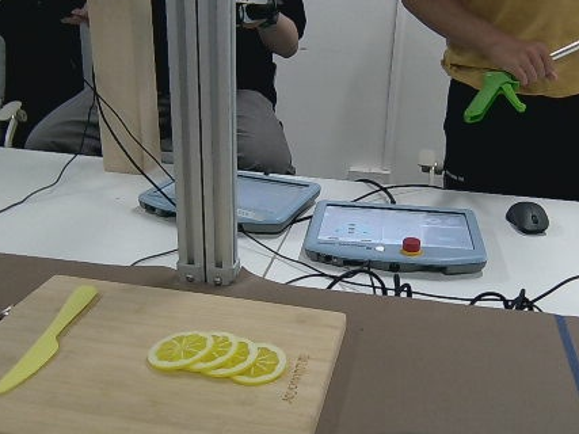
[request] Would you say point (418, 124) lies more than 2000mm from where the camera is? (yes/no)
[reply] Yes
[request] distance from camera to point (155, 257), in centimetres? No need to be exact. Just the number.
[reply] 104
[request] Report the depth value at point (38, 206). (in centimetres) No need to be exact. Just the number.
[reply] 123
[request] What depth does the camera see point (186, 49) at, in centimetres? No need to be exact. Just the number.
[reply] 63
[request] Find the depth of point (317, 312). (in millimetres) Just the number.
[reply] 651
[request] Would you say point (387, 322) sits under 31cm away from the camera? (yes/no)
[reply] No
